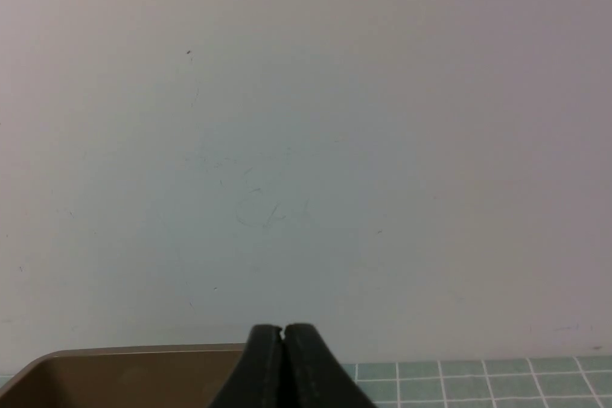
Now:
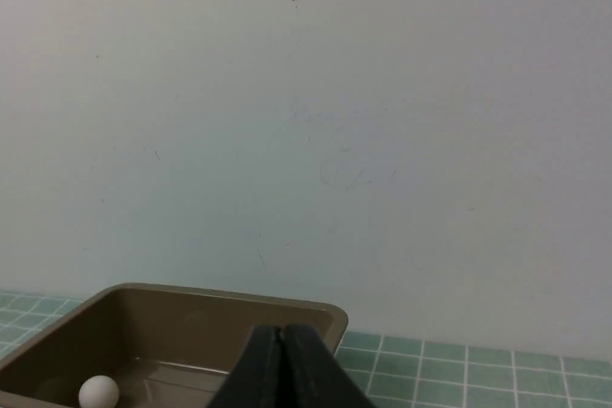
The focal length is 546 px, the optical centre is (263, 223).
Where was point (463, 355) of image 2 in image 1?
[394, 372]
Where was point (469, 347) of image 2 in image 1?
[399, 364]
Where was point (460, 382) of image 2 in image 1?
[394, 400]
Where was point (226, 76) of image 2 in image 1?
[133, 134]
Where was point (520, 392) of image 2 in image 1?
[449, 401]
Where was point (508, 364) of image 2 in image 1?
[436, 375]
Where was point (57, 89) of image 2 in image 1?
out of view
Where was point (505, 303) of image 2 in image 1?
[425, 317]
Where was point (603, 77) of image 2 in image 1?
[476, 103]
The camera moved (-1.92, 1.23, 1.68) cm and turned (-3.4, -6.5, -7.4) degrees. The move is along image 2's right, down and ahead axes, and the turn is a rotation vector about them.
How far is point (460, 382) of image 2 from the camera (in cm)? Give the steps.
Same point in image 1: (394, 400)
Lens distortion: small
With the camera's turn undone = (394, 400) rotated by (3.4, 6.5, 7.4) degrees = (436, 389)
Parallax in x = 436 - 460 = -24 px
Pixels from centre = 436 - 263 = 173 px
Depth = (focal length × move right - pixels from centre × move ahead) / parallax = (546 × (-1.92) - 173 × 1.68) / (-24) = (-1048.32 - 290.64) / (-24) = -1338.96 / (-24) = 55.8 cm
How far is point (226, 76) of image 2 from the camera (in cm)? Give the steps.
Same point in image 1: (133, 134)
Lens distortion: small
With the camera's turn undone = (133, 134) rotated by (3.4, 6.5, 7.4) degrees = (210, 90)
Parallax in x = 210 - 226 = -16 px
Pixels from centre = 210 - 263 = -53 px
Depth = (focal length × move right - pixels from centre × move ahead) / parallax = (546 × (-1.92) - (-53) × 1.68) / (-16) = (-1048.32 - (-89.04)) / (-16) = -959.28 / (-16) = 60.0 cm
